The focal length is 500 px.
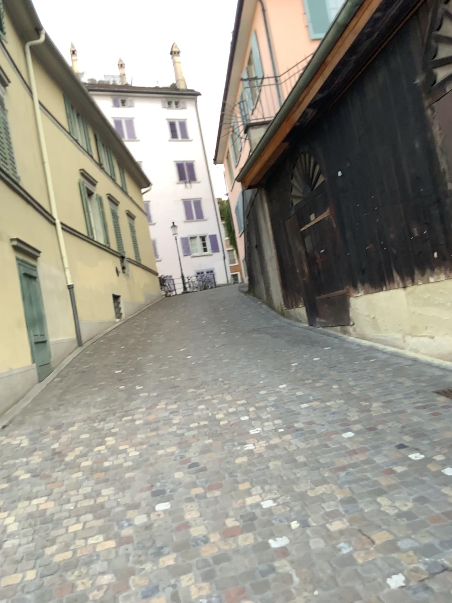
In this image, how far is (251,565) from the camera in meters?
2.42

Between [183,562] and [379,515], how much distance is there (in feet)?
3.46

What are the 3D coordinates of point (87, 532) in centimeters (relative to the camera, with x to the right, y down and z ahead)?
(-83, 137, 296)

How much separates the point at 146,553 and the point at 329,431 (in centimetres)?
187

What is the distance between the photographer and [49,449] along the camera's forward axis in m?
4.55

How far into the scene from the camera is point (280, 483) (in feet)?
10.6

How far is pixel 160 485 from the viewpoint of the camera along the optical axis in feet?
11.3

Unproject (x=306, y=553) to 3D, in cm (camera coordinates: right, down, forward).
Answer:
(39, 124, 244)

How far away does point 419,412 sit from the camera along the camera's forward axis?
4102mm

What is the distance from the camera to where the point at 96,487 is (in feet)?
11.7

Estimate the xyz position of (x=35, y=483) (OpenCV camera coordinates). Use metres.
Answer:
(-1.46, 1.40, 3.82)

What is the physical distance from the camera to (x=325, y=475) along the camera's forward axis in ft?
10.6

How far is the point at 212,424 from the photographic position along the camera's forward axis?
458cm

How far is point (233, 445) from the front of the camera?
13.1 ft
